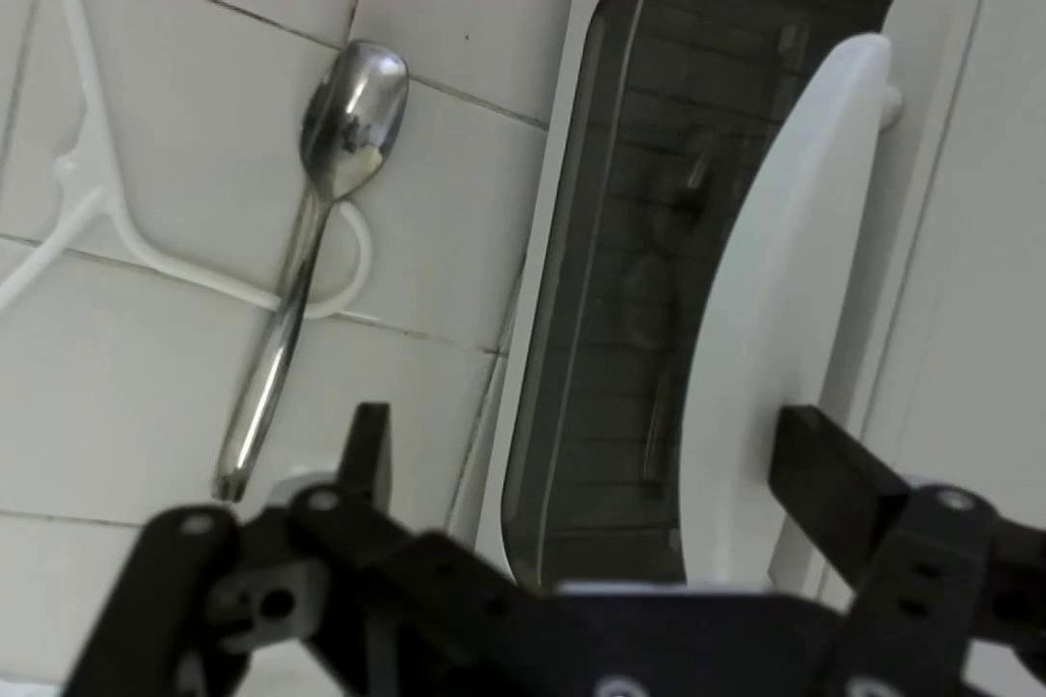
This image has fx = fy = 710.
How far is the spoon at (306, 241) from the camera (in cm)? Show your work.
Real size ≈ 20.5 cm
Opposite edges: (213, 491), (380, 46)
Apparent size = √((380 − 213)² + (491 − 46)²) = 475 px
Distance from the camera = focal length × real size / apparent size = 710 × 20.5 / 475 = 30.6 cm
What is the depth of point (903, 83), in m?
0.159
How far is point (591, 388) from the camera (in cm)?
30.3
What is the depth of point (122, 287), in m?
0.292
